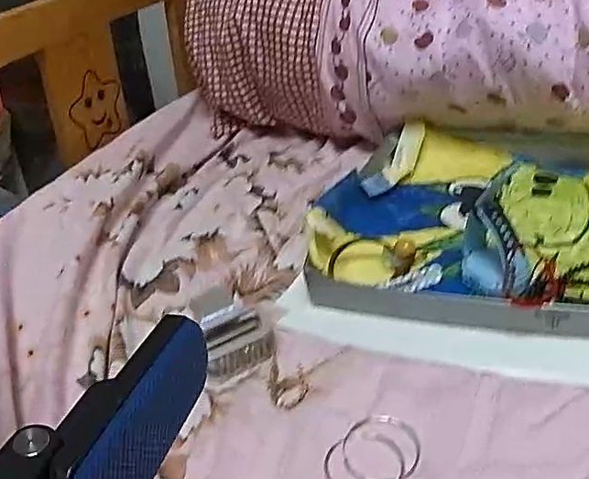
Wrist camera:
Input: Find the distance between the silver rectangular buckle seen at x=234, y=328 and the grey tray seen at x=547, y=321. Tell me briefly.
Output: Approximately 21.4 cm.
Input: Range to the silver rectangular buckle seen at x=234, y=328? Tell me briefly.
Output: Estimated at 39.7 cm.
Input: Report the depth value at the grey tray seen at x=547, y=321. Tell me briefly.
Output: Looks like 34.3 cm.
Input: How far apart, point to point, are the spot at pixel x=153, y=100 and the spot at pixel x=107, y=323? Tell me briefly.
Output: The distance is about 143.8 cm.
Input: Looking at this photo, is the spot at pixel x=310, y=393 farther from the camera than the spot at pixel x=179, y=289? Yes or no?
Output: no
